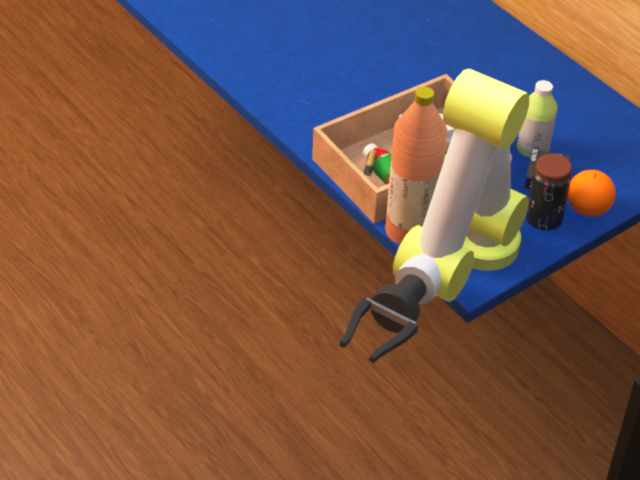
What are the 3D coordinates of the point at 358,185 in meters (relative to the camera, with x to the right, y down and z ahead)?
(0.068, -0.096, 2.590)

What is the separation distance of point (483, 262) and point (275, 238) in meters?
1.058

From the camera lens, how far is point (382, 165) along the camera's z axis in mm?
2640

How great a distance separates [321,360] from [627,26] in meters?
0.979

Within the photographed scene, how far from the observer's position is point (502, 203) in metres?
2.429

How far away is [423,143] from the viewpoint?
239.0 cm

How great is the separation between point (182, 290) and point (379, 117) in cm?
83.3

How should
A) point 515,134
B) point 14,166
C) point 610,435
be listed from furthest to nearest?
1. point 14,166
2. point 610,435
3. point 515,134

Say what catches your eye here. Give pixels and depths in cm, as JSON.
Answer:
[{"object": "bottle", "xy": [538, 121], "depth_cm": 266.7}]

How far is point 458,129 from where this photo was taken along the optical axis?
7.425 feet

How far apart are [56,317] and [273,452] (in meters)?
0.612

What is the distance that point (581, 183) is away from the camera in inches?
101.58

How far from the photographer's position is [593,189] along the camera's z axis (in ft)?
8.431

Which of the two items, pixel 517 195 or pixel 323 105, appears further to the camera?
pixel 323 105

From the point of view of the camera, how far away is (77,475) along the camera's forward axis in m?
2.992

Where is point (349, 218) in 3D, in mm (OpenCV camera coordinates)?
(71, -52, 3543)

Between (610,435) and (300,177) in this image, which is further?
(300,177)

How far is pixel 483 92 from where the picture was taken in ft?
7.274
